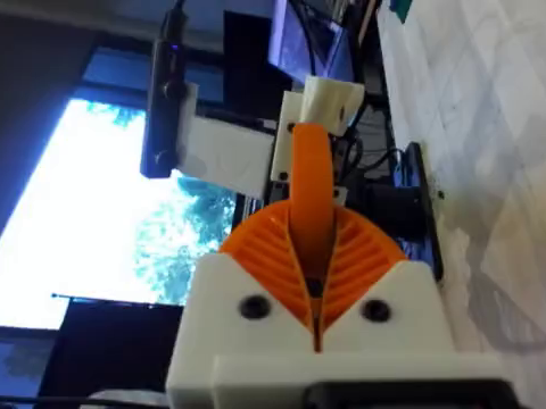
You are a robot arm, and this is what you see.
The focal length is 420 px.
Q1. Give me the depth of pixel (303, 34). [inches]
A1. 43 in.

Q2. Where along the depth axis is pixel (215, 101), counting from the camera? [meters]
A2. 3.21 m.

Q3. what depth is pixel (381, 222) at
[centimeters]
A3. 47 cm.

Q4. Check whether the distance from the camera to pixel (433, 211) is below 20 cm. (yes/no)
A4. No.

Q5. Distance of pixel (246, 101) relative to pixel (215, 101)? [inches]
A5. 44 in.

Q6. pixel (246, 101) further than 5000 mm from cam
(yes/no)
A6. No.

